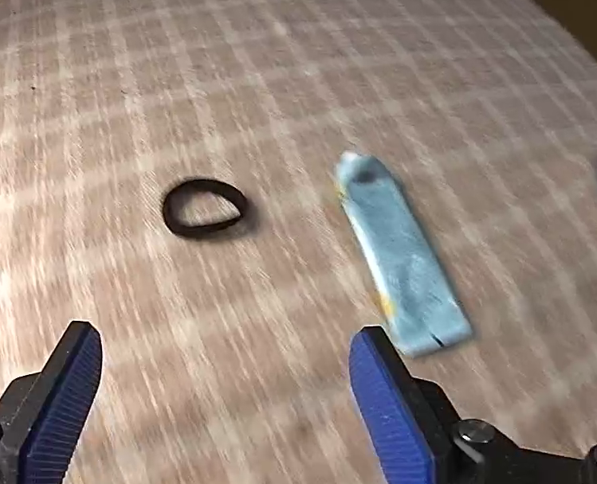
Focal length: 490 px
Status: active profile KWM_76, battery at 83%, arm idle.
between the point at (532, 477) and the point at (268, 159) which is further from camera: point at (268, 159)
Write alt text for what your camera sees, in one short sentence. An open gripper above a checked cloth with a dark loop and a light blue tube on it.
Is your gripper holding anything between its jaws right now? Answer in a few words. No, it's empty.
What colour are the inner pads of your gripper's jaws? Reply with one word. Blue
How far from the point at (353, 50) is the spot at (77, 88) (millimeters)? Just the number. 193
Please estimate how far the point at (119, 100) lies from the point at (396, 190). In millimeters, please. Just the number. 171
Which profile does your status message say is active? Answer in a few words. KWM_76
